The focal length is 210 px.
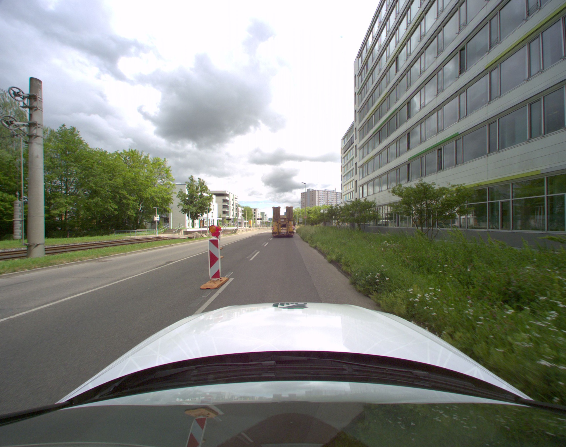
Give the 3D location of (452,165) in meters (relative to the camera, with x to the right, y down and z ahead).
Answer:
(12.76, -4.33, 16.32)

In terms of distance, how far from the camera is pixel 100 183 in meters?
32.6

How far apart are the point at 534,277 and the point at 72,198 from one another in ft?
138

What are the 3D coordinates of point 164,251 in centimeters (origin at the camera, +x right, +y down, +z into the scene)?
(-784, 181, 1350)

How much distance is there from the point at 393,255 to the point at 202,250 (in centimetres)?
1122

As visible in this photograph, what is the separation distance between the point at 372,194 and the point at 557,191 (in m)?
21.4

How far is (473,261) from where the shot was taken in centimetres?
393

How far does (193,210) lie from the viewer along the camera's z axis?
51.0 metres

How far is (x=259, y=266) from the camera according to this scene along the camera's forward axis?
24.9ft

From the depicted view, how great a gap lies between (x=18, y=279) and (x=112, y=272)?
232 centimetres

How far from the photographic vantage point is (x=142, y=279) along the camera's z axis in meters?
6.18

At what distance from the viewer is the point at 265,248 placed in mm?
13598

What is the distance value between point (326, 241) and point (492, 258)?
898 cm

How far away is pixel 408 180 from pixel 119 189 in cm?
4425

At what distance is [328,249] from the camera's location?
927cm

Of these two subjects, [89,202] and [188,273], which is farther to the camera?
[89,202]

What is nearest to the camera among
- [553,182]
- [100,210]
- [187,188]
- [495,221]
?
[553,182]

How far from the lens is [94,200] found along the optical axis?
1179 inches

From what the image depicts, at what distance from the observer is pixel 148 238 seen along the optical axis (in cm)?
2881

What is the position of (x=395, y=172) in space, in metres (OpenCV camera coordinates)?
(12.69, -5.73, 24.87)

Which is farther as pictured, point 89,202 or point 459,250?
point 89,202

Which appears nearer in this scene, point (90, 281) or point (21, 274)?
point (90, 281)

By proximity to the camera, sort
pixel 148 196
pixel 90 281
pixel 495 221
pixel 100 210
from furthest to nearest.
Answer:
1. pixel 148 196
2. pixel 100 210
3. pixel 495 221
4. pixel 90 281
